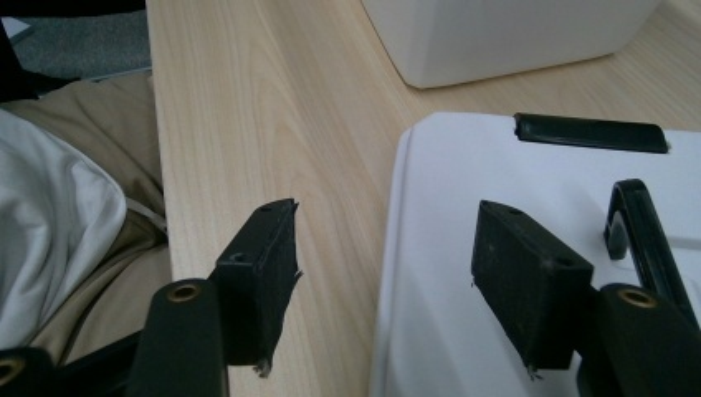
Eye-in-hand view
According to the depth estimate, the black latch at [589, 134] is 17 cm from the camera.
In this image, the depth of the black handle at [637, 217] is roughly 11 cm.
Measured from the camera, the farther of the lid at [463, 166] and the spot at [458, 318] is the lid at [463, 166].
